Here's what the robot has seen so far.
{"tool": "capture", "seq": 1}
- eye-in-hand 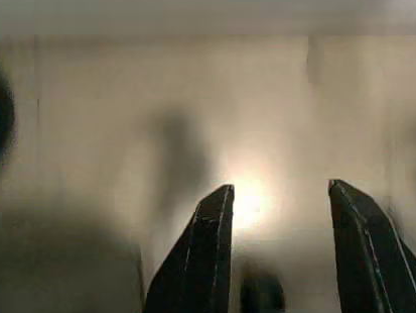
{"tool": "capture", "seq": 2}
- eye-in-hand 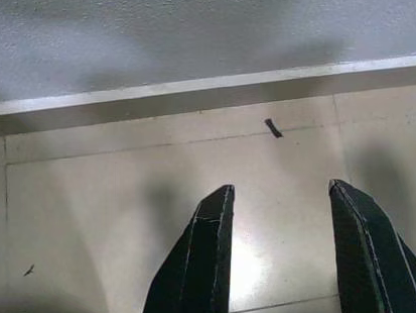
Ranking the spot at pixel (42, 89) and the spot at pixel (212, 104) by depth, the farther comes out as the spot at pixel (212, 104).
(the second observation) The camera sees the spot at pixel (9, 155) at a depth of 708 mm.
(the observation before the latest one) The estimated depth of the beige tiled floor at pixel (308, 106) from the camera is 678 mm.
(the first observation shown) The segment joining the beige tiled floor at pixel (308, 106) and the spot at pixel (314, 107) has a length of 10 mm.
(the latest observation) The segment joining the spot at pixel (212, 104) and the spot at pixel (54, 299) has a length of 402 mm.
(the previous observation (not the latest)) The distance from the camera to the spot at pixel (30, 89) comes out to 689 mm.
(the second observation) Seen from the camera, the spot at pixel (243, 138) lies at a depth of 719 mm.
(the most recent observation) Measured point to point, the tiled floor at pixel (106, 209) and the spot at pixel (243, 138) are 261 mm apart.
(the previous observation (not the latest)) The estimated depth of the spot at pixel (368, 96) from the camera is 683 mm.
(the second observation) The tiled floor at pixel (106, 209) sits 693 mm from the camera.
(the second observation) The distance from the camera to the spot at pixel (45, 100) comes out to 610 mm.
